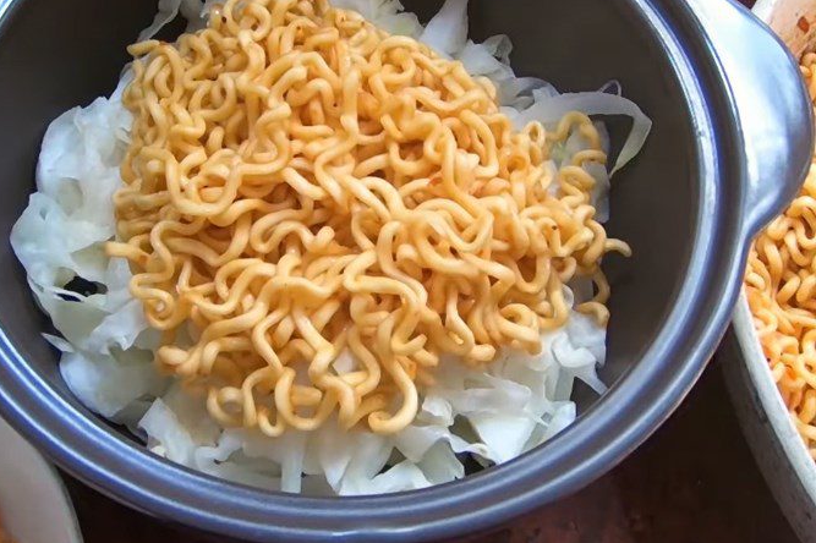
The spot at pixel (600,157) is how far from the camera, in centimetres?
42.1 centimetres
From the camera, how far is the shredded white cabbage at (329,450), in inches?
15.4 inches
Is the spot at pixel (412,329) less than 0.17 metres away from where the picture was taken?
No
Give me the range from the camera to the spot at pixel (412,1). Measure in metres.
0.457 metres
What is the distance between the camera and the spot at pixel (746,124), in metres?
0.381 metres
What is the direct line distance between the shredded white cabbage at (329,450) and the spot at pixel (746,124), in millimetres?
131 millimetres
